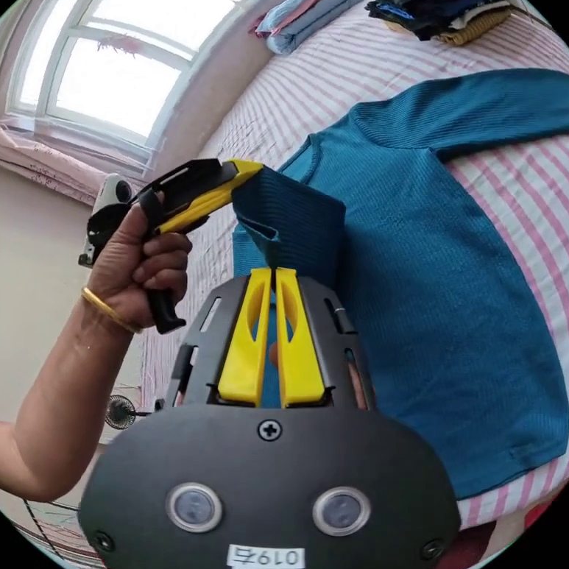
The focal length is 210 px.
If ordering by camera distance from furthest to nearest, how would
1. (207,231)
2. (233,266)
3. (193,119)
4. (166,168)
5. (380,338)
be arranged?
(166,168)
(193,119)
(207,231)
(233,266)
(380,338)

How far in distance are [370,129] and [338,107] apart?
0.157 meters

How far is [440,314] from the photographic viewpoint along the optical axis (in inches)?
7.44

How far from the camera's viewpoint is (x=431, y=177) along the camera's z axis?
0.204 meters

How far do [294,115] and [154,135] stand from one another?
1.568 m

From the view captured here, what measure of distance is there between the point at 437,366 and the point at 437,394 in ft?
0.104

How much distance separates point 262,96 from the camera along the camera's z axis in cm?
73.2

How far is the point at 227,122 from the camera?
107.6 centimetres

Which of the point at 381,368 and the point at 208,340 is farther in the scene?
the point at 381,368

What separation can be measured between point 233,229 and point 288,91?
1.864ft

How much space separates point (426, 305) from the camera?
204 mm

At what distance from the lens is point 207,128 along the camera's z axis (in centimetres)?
128.0

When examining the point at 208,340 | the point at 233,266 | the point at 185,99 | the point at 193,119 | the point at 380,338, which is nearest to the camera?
the point at 208,340

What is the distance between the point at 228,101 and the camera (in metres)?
1.131

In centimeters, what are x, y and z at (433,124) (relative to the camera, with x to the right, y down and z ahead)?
(23.2, -23.5, 20.7)

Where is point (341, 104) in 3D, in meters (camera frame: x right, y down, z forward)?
(0.141, -0.417, 0.361)

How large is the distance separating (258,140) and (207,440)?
803mm

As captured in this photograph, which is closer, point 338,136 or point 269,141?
point 338,136

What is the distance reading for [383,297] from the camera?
0.804ft

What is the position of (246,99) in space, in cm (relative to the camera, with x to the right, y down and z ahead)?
(-21.6, -111.9, 92.7)

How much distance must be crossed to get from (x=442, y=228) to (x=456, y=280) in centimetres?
6.4

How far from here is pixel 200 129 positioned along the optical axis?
1.264 m
